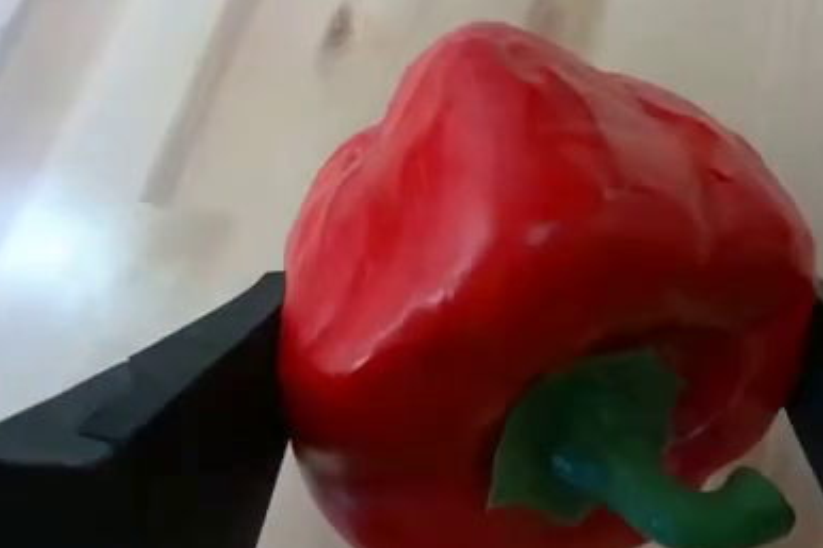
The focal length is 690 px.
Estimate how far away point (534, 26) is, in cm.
20.6
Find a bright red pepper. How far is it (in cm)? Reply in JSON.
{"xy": [536, 263], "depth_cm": 7.0}
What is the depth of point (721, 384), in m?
0.087
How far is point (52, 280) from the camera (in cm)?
21.2
